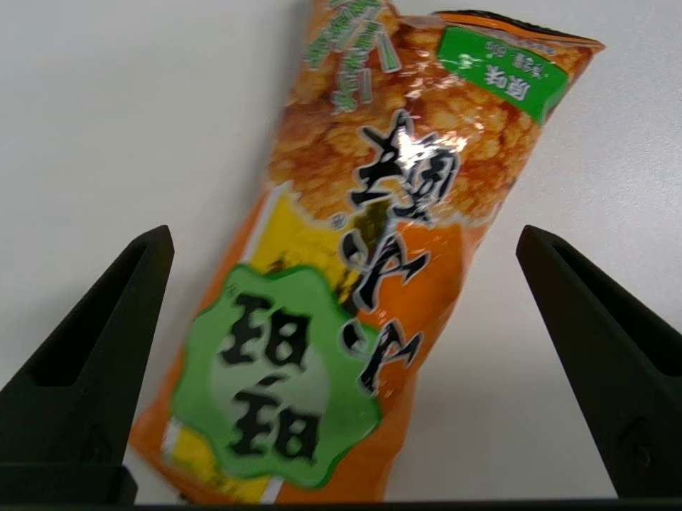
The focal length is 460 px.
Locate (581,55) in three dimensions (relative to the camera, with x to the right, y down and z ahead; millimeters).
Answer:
(72, -60, 142)

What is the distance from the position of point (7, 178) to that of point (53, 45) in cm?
6.6

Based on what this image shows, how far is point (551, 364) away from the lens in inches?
6.89

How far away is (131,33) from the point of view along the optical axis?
0.199m

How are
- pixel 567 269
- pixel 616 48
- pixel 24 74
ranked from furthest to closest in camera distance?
pixel 24 74 > pixel 616 48 > pixel 567 269

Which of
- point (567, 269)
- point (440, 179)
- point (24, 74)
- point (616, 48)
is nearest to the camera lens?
point (567, 269)

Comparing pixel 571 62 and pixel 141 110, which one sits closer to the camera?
pixel 571 62

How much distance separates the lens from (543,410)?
0.176m

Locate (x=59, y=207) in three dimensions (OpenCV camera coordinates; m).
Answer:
(-0.131, -0.022, 0.205)

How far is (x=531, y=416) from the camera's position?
17.6 cm

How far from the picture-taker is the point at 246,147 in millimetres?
191

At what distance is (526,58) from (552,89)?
0.040ft

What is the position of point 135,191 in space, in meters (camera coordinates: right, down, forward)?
(-0.092, -0.029, 0.199)

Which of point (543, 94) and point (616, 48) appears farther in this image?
point (616, 48)

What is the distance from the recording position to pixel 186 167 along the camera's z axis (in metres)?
0.195

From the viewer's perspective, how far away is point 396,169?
13.5cm

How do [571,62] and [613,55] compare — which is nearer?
[571,62]

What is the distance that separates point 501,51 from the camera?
5.35 inches

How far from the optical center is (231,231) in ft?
0.630

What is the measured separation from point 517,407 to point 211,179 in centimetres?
15.3

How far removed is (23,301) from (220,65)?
14.3 cm

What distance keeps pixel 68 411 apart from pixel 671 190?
197 millimetres
